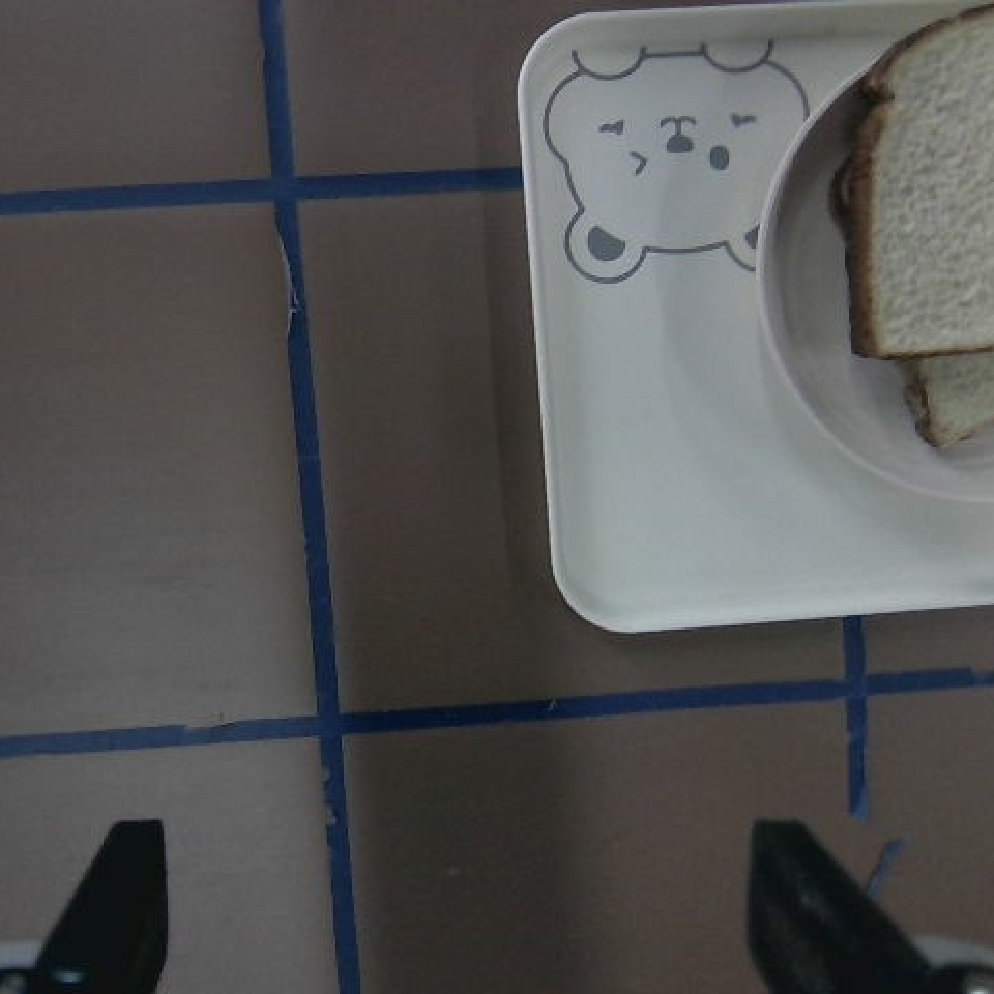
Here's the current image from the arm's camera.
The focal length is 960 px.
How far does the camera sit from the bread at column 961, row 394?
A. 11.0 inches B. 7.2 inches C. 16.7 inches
C. 16.7 inches

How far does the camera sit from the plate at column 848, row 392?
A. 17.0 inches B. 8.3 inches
A. 17.0 inches

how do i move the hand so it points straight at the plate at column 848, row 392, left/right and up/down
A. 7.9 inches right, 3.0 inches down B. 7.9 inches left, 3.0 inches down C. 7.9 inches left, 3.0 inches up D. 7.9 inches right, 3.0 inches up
D. 7.9 inches right, 3.0 inches up

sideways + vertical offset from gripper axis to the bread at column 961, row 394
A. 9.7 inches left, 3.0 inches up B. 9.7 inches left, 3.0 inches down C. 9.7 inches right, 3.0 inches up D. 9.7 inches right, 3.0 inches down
C. 9.7 inches right, 3.0 inches up

